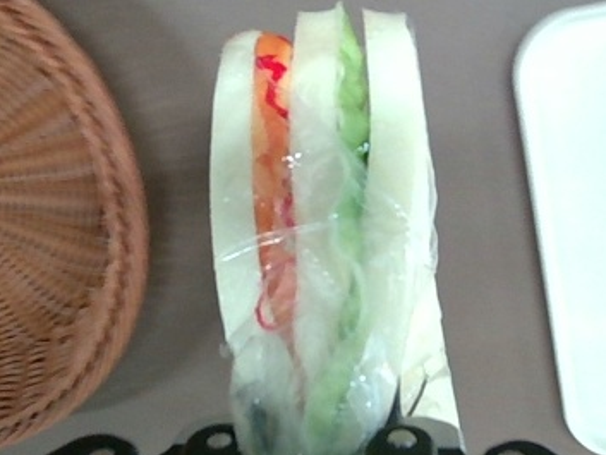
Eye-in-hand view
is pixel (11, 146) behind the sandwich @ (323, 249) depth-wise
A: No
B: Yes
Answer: B
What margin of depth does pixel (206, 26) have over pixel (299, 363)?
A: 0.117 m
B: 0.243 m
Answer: B
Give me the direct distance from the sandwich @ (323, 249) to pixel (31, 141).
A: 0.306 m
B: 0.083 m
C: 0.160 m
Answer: A
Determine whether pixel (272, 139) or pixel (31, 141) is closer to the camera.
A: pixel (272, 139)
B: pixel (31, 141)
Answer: A
